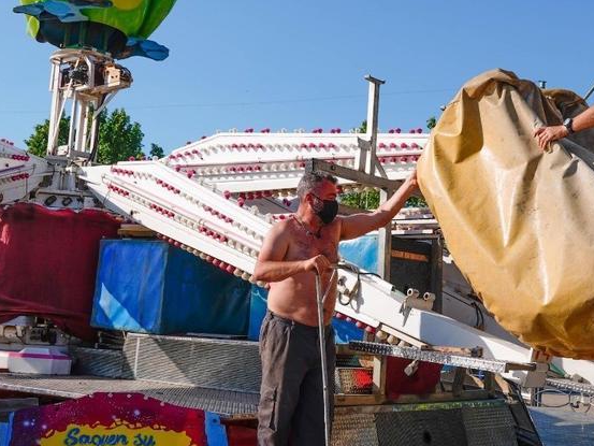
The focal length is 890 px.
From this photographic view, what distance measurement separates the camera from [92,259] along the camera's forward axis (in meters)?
11.3

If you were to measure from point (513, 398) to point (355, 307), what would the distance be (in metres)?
2.48

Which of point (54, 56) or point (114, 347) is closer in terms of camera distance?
point (114, 347)

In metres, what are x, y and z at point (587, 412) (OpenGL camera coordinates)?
(4.02, -2.62, -12.23)

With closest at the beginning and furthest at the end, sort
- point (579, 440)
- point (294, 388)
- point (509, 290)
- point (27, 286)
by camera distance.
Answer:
point (509, 290)
point (294, 388)
point (579, 440)
point (27, 286)

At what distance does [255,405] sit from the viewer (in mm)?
7275

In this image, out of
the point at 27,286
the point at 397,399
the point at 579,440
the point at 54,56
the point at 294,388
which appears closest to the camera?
the point at 294,388

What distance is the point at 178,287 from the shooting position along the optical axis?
33.5 ft

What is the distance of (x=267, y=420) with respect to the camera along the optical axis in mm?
5095

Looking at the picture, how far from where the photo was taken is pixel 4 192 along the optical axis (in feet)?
37.5

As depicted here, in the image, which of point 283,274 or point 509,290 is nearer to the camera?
point 509,290

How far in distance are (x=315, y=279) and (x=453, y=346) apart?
1.66 m

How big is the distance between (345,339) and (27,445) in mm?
4289

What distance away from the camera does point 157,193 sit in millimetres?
10745

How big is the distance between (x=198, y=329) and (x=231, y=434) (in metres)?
4.69

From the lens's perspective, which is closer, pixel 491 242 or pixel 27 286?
pixel 491 242

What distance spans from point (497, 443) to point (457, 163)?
409cm

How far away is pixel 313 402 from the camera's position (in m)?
5.20

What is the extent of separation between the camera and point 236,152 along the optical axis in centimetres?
1146

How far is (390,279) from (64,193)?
640cm

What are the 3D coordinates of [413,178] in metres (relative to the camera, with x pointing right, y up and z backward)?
(0.63, 0.24, -4.75)

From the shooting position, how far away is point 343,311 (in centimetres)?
696

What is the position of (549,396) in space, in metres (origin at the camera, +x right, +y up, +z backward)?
(4.16, -2.85, -14.56)
